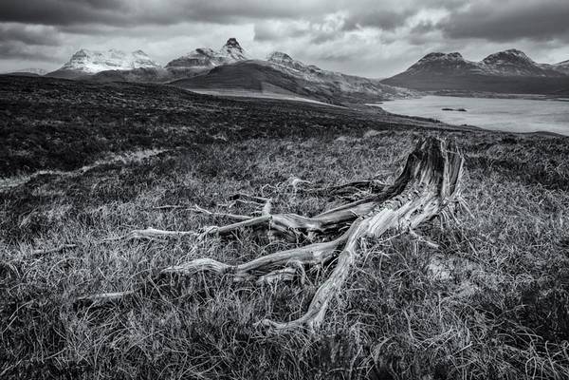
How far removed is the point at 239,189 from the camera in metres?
7.87

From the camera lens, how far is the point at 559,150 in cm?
1303

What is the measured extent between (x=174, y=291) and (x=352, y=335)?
160 centimetres

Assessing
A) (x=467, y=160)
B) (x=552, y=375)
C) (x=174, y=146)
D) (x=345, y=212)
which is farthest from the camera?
(x=174, y=146)

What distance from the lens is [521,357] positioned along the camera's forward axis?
2346 millimetres

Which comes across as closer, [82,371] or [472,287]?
[82,371]

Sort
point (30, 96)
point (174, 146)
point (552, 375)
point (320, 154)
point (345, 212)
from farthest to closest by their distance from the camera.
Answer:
point (30, 96) > point (174, 146) > point (320, 154) > point (345, 212) > point (552, 375)

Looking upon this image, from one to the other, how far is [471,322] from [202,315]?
216 cm

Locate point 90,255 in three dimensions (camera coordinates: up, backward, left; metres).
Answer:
(-0.70, -3.63, 2.09)

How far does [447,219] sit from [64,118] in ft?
79.4

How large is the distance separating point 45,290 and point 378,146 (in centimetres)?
1457

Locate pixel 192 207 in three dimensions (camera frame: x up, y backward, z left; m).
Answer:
(-0.30, -5.74, 1.57)

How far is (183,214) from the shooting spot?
5.57 meters

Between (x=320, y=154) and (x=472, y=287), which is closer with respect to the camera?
(x=472, y=287)

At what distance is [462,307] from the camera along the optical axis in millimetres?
2842

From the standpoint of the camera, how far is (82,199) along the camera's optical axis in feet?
24.8

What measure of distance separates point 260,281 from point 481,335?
6.02 ft

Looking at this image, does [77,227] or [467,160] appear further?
[467,160]

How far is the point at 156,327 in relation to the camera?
2.63 m

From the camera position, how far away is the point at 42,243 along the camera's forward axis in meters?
4.20

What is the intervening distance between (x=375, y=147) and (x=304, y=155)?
12.6ft

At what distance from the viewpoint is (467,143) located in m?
16.9

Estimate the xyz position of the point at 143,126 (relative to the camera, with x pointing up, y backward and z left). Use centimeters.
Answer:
(422, -2261, 943)
